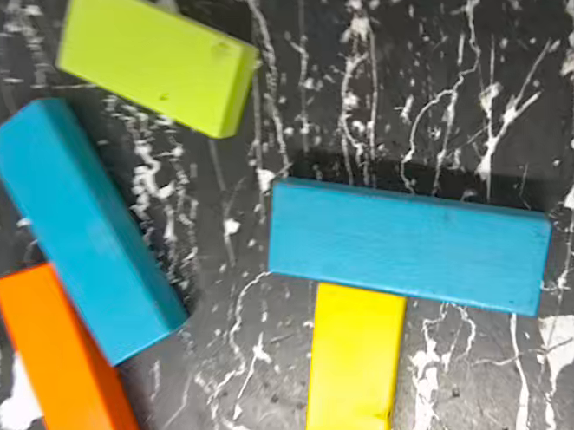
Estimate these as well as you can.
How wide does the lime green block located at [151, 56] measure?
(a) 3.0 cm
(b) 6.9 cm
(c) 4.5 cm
(a) 3.0 cm
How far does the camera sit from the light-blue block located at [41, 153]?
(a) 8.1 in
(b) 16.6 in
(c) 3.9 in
(a) 8.1 in
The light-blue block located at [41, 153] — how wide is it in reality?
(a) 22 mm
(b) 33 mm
(b) 33 mm
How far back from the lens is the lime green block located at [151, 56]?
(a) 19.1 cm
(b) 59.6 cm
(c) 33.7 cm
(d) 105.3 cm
(a) 19.1 cm
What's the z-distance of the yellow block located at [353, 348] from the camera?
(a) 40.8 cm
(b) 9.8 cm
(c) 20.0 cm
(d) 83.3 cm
(c) 20.0 cm
